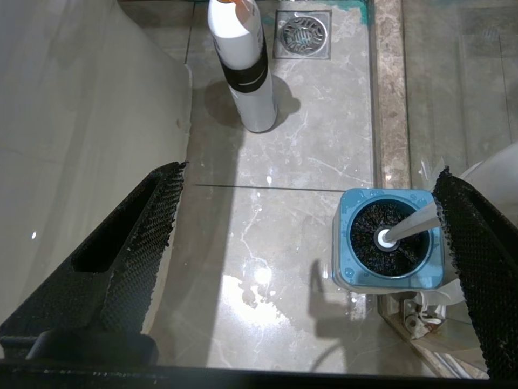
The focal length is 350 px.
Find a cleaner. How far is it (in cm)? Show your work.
Pixel: (244, 64)
Edges: (222, 69), (268, 60)
Span in pixels = √((268 - 222)² + (69 - 60)²) = 47 px
True span ≈ 5.7 cm
Distance from the camera = focal length · true span / span in pixels = 350 · 5.7 / 47 = 42.4 cm
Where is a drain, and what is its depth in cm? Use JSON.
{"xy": [302, 33], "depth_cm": 63.0}
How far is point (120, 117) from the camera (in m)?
0.370
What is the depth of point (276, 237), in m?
0.536
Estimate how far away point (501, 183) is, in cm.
12.3
